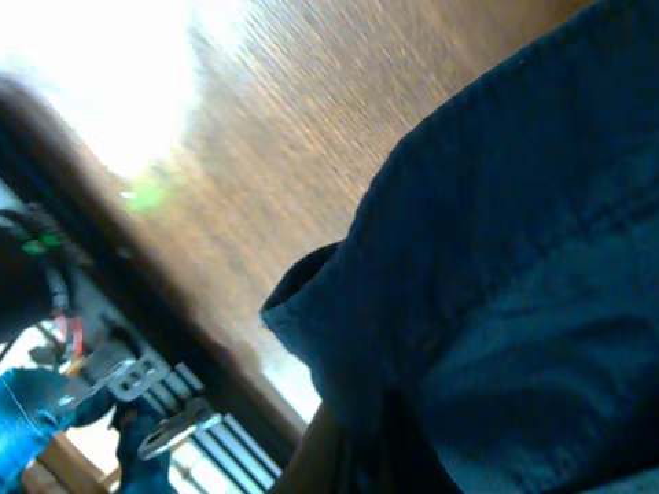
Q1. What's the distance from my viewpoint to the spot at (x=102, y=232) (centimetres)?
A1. Maybe 28.2cm.

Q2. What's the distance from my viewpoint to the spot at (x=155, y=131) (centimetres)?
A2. Maybe 22.9cm.

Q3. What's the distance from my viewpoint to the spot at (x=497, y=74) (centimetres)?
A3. Maybe 13.2cm.

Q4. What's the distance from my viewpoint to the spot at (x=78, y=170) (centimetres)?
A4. Maybe 26.8cm.

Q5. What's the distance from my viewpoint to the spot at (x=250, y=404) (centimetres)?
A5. Maybe 28.7cm.

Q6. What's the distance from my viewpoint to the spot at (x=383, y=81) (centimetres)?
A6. Maybe 16.9cm.

